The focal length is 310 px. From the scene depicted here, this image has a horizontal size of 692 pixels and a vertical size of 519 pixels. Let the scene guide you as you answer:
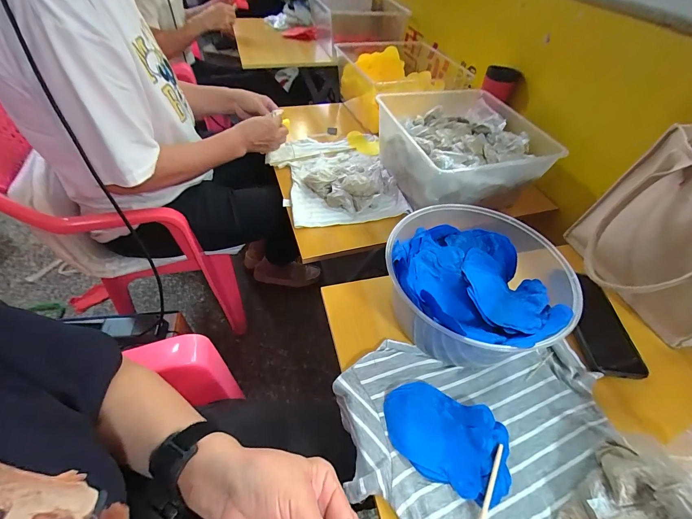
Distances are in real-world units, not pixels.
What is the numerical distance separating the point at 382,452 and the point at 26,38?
0.667m

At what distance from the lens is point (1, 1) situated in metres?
0.387

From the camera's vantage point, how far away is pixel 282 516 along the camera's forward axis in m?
0.230

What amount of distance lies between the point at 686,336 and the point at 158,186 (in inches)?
34.62

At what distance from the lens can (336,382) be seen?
381 mm

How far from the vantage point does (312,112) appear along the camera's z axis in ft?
3.238

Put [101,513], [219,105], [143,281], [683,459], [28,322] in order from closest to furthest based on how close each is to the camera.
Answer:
[101,513], [28,322], [683,459], [219,105], [143,281]

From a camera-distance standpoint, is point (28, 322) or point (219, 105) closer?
point (28, 322)

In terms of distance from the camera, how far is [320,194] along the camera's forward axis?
2.212 feet

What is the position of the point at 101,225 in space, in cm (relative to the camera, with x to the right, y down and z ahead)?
(-46.6, -6.5, 59.9)

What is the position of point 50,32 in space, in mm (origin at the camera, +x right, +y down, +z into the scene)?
(-381, -293, 405)

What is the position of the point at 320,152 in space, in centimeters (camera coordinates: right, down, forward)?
(-6.3, -26.9, 78.9)

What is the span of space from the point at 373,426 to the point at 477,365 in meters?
0.155

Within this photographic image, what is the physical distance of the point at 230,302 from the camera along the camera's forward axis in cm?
91.8

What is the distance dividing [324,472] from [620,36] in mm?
922

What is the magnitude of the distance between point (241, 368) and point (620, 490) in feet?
2.865

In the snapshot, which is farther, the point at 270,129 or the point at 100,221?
the point at 270,129

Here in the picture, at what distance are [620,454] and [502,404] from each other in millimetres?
113

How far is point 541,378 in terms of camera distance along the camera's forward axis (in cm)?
39.7

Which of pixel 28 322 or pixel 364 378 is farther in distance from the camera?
pixel 364 378

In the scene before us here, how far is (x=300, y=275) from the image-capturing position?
3.698ft

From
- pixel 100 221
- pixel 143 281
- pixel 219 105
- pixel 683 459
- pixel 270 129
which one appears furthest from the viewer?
pixel 143 281

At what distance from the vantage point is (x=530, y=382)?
0.393 metres
